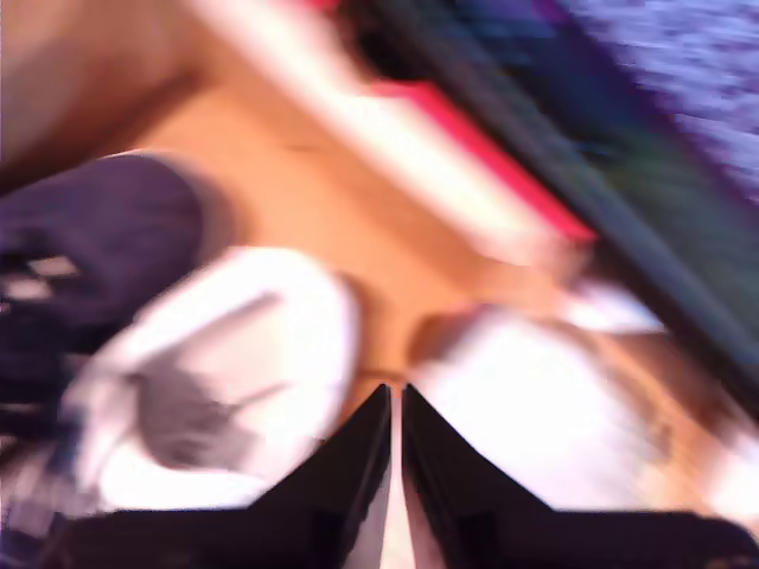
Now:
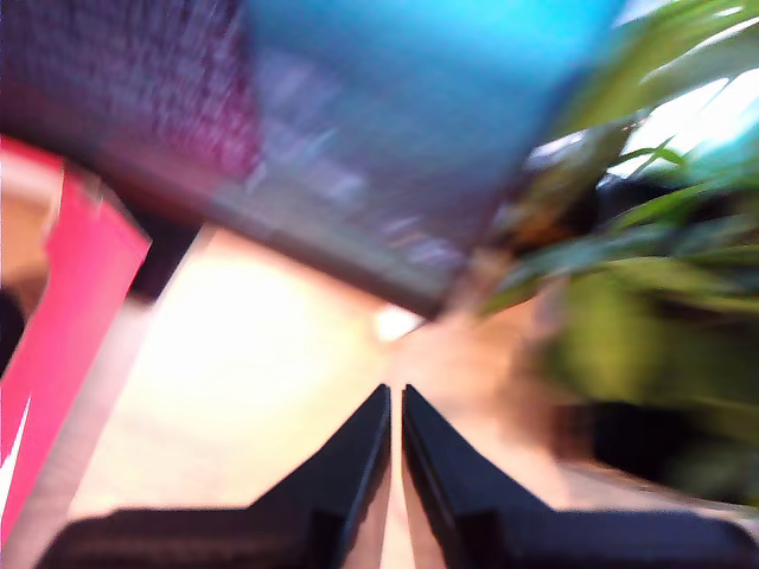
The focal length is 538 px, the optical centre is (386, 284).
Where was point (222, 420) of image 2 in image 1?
hidden
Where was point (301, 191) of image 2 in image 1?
out of view
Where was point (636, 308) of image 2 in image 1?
out of view
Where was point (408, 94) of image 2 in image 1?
out of view
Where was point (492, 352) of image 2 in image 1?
out of view
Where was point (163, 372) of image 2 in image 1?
hidden
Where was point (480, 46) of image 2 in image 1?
out of view
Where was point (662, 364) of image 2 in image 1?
out of view
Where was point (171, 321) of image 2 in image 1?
[468, 385]
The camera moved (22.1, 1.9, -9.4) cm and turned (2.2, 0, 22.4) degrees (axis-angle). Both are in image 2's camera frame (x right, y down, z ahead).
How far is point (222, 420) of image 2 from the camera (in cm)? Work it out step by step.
In image 1: hidden, so can't triangulate
Depth by eye ≈ 37.3 cm
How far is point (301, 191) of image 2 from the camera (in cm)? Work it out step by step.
In image 1: out of view, so can't triangulate
Depth by eye ≈ 23.3 cm
